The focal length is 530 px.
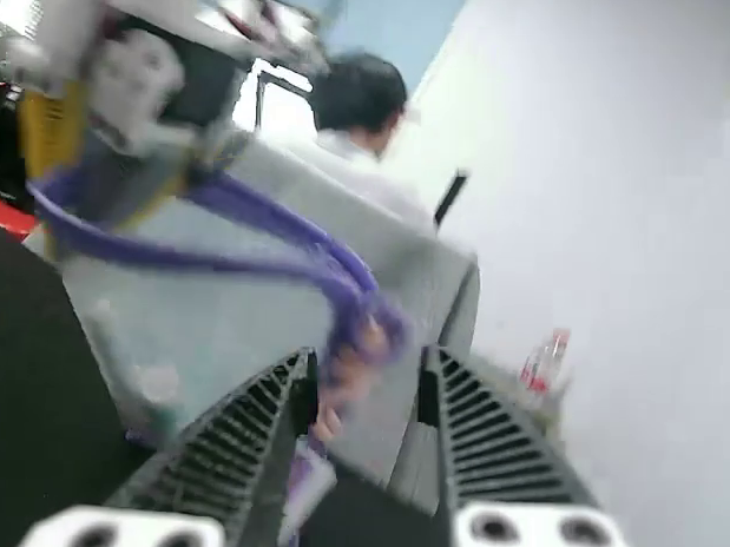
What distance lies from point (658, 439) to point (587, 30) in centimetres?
159.2

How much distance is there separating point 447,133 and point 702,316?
3.728 ft

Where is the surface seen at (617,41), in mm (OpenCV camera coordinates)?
(1010, -928, 2149)

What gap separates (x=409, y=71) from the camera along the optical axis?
230.6cm

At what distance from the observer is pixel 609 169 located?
210.9cm

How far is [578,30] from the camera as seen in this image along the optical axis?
2.175 meters

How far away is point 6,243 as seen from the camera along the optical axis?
0.530m

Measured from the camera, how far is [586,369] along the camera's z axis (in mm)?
1924

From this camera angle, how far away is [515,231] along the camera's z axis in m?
2.133

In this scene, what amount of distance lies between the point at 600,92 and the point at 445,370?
2.348 m

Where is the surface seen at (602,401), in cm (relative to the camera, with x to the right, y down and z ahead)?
(77.3, 41.7, 177.3)

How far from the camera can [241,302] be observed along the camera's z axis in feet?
1.918

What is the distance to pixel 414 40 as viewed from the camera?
231.2cm

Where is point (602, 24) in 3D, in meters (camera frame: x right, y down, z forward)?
(0.955, -1.006, 2.164)

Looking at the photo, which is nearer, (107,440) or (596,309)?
(107,440)

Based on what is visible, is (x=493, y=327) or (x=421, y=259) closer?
(x=421, y=259)

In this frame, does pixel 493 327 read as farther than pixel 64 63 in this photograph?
Yes

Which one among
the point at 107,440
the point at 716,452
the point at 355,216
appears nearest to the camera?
the point at 107,440

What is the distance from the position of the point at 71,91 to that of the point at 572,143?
7.345ft

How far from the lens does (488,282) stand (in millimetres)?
2129

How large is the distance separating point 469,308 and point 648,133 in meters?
1.856

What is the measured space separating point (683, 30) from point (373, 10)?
125.8cm

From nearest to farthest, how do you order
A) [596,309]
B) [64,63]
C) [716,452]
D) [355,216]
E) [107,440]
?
[64,63]
[107,440]
[355,216]
[716,452]
[596,309]
